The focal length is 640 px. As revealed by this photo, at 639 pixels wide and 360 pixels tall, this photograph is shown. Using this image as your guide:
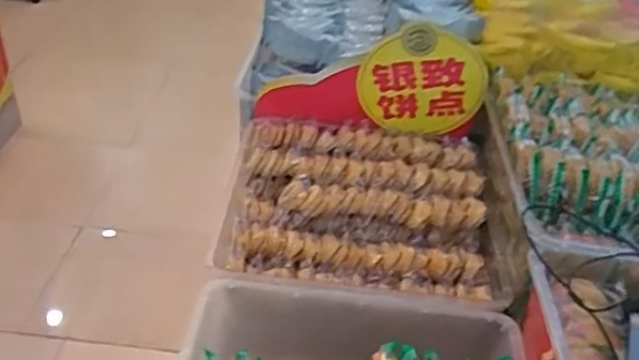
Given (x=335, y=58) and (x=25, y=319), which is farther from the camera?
(x=25, y=319)

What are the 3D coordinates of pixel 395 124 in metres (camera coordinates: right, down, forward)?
(0.100, -0.073, 0.854)

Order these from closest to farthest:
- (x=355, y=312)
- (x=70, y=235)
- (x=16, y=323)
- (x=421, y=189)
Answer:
(x=355, y=312), (x=421, y=189), (x=16, y=323), (x=70, y=235)

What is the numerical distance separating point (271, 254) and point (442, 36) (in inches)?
12.81

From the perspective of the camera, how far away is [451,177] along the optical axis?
2.488 feet

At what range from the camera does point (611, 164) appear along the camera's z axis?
2.072 feet

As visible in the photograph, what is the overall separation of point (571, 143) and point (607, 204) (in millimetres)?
80

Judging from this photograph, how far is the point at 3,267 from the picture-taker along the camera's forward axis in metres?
1.67

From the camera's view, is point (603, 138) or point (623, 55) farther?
point (623, 55)

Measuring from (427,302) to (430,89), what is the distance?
303 mm

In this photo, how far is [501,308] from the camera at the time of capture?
61.4 cm

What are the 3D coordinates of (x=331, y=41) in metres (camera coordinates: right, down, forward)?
(0.015, -0.173, 0.802)

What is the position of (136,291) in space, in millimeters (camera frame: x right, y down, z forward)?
(-459, 281, 1617)

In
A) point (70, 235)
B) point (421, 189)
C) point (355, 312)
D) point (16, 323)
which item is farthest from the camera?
point (70, 235)

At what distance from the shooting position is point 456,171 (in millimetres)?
771

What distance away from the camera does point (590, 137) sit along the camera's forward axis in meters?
0.67

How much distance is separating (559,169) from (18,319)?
4.524ft

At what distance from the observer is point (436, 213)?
27.97 inches

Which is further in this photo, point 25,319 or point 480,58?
point 25,319

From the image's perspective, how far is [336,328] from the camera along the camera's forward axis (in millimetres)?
628

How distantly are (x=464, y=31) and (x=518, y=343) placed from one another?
37.3cm

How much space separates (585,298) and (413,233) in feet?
0.72

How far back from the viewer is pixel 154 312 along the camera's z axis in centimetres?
157.5
